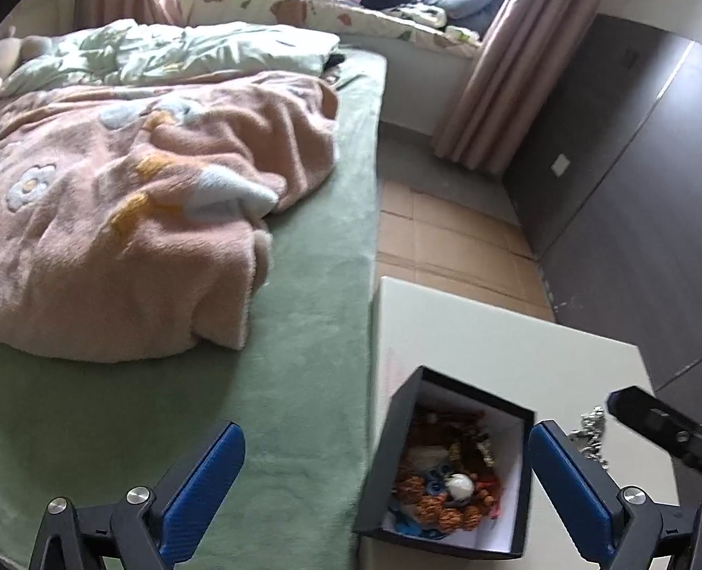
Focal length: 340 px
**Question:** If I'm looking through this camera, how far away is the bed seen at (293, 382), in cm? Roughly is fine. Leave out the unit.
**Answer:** 25

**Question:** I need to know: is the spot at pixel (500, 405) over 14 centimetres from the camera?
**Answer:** Yes.

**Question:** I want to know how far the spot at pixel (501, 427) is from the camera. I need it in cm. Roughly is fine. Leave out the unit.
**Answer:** 23

